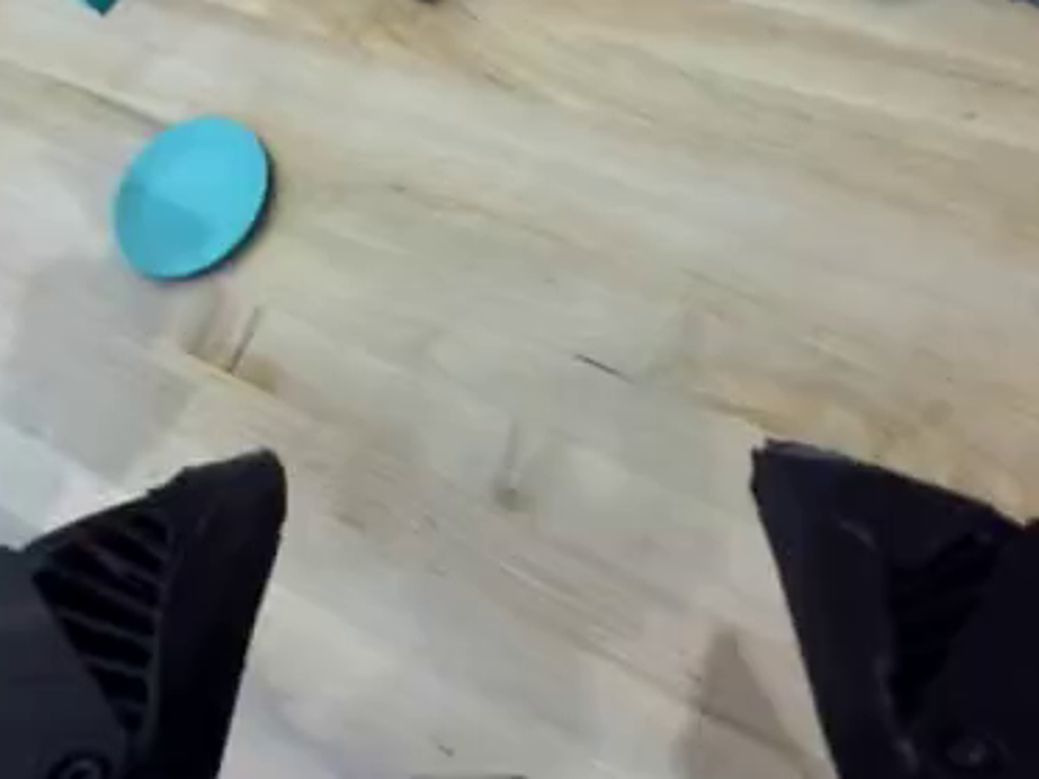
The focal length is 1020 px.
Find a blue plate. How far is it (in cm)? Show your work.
Pixel: (194, 196)
Opposite edges: (128, 262), (256, 134)
Apparent span = √((256 - 128)² + (262 - 134)²) = 181 px
True span ≈ 11.8 cm
Distance = focal length × true span / apparent span = 1020 × 11.8 / 181 = 66.5 cm
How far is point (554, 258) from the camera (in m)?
0.572
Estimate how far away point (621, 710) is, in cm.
48.6
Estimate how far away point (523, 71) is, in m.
0.618
